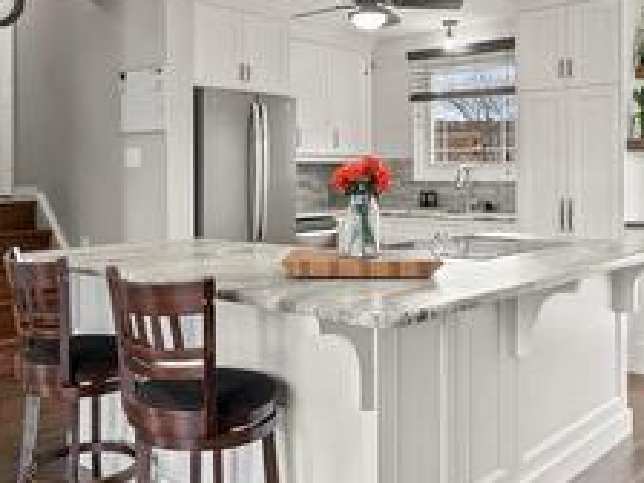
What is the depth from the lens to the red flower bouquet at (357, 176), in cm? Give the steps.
Edge pixels: (332, 176), (392, 176)
Physical size parallel to the image plane ≈ 20.0 cm
Size in pixels = 392 − 332 = 60 px
Focal length ≈ 750 px
Depth = focal length × physical size ÷ size in pixels = 750 × 20.0 ÷ 60 = 250.0 cm
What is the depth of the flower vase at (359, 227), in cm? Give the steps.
Edge pixels: (359, 192), (359, 255)
Physical size parallel to the image plane ≈ 21.4 cm
Size in pixels = 255 − 192 = 63 px
Depth = focal length × physical size ÷ size in pixels = 750 × 21.4 ÷ 63 = 254.8 cm
